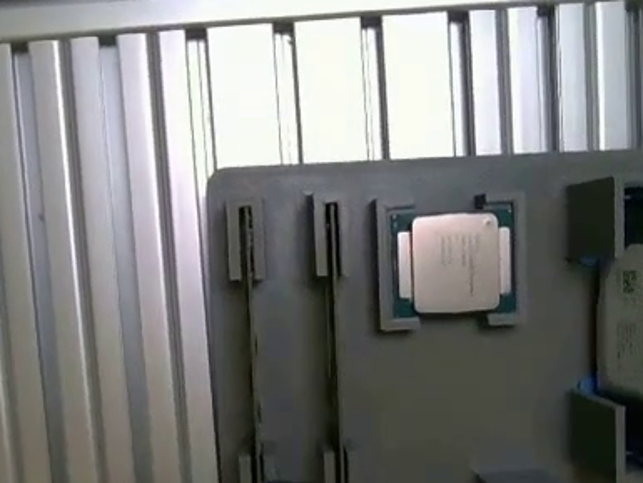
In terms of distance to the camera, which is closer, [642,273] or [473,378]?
[642,273]

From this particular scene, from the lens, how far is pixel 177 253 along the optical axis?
29.6 cm

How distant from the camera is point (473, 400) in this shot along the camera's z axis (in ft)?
1.00

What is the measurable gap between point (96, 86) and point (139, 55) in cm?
2.4

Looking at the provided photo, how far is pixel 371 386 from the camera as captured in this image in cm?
29.8

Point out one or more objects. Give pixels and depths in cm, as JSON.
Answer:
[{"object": "processor", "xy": [451, 263], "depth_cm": 29.1}, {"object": "edge-on ram", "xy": [331, 346], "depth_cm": 29.3}, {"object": "holder", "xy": [490, 405], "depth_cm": 30.5}, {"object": "table", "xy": [39, 321], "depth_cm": 28.9}, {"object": "grey tray", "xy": [456, 405], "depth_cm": 30.3}]

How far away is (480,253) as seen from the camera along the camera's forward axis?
0.29 meters

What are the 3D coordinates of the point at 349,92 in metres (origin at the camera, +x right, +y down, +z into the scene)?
(0.012, -0.067, 0.310)

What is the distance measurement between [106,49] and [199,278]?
11.3 cm

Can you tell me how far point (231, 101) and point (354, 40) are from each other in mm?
62

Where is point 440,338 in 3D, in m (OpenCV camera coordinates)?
(0.053, 0.044, 0.303)

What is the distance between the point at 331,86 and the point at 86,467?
0.21m

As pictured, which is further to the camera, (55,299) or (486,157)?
(486,157)

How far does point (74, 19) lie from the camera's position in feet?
0.97

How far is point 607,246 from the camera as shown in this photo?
28.1cm

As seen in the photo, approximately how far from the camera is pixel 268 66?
30.5 centimetres

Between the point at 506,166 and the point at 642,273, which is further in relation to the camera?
the point at 506,166

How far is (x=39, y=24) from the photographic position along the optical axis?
293mm
